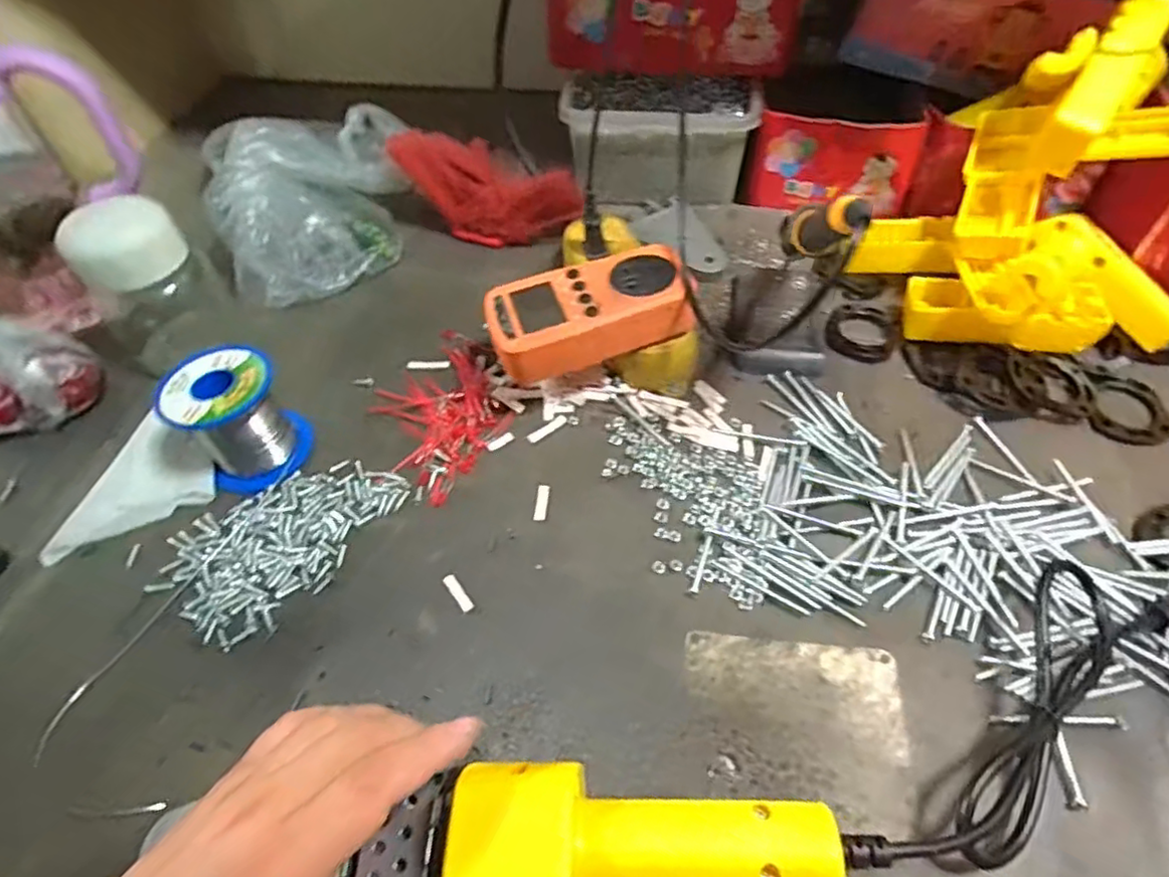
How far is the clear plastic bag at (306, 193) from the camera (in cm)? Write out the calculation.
Opposite edges: (204, 186), (409, 186)
True span ~ 16.5 cm
Span in the image = 409 - 204 = 205 px
Focal length ~ 650 px
Distance = focal length * true span / span in the image = 650 * 16.5 / 205 = 52.3 cm
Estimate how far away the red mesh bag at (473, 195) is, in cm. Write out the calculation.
Opposite edges: (385, 144), (581, 213)
True span ~ 17.1 cm
Span in the image = sqrt((581 - 385)**2 + (213 - 144)**2) = 208 px
Distance = focal length * true span / span in the image = 650 * 17.1 / 208 = 53.4 cm
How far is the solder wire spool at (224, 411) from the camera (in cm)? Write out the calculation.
Opposite edges: (194, 354), (273, 485)
True span ~ 9.1 cm
Span in the image = sqrt((273 - 194)**2 + (485 - 354)**2) = 153 px
Distance = focal length * true span / span in the image = 650 * 9.1 / 153 = 38.7 cm
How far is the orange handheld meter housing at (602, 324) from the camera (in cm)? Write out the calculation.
Opposite edges: (489, 340), (685, 283)
True span ~ 12.8 cm
Span in the image = sqrt((685 - 489)**2 + (340 - 283)**2) = 204 px
Distance = focal length * true span / span in the image = 650 * 12.8 / 204 = 40.8 cm
